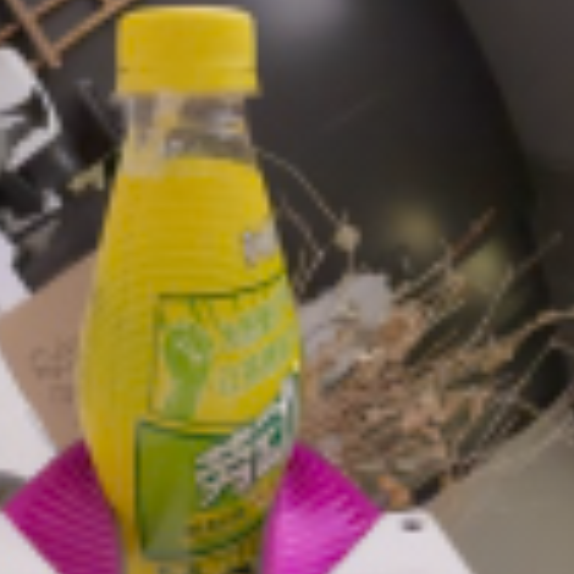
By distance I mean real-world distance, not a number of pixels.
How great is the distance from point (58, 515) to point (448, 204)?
9.411 ft

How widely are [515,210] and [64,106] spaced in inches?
98.10

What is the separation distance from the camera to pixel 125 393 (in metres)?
0.10

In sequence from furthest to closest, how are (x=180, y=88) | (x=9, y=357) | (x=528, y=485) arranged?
(x=528, y=485), (x=9, y=357), (x=180, y=88)

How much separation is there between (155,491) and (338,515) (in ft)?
0.13

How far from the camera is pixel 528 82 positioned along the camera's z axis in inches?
92.83

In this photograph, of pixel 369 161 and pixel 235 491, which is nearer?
pixel 235 491

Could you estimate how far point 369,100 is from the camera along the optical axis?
96.75 inches

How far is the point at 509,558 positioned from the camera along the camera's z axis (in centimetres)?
307.2

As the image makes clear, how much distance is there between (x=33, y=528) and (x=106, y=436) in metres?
0.03

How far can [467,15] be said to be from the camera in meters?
2.43

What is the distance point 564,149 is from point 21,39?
2.67 meters

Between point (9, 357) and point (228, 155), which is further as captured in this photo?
point (9, 357)

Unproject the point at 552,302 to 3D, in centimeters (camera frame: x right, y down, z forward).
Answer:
(189.2, 15.0, 343.7)

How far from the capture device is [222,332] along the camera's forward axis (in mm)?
101

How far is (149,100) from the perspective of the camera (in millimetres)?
94

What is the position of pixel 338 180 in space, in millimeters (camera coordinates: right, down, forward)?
(260, -510, 2550)

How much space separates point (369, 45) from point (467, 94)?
2.045ft

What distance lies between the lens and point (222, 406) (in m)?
0.10

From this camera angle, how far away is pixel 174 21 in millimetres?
88

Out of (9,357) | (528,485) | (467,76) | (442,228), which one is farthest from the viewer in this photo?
(528,485)

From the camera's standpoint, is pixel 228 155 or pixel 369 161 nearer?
pixel 228 155

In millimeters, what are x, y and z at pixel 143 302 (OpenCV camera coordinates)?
(-27, 3, 98)
